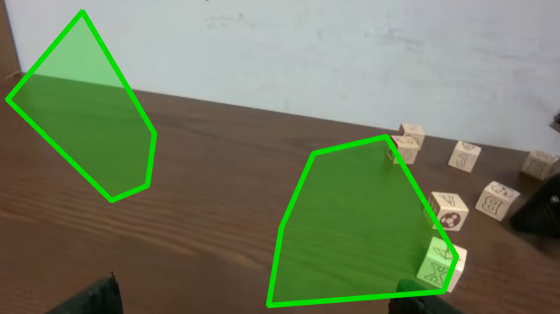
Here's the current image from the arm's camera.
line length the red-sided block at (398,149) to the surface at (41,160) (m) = 0.45
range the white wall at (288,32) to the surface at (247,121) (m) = 0.15
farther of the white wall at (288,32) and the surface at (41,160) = white wall at (288,32)
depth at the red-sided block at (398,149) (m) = 0.50
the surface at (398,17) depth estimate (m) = 0.53
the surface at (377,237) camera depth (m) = 0.38
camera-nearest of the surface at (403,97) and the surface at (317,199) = surface at (317,199)
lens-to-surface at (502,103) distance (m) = 0.56
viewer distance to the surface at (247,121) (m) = 0.58
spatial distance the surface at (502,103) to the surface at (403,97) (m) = 0.14
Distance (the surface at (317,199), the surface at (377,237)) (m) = 0.08
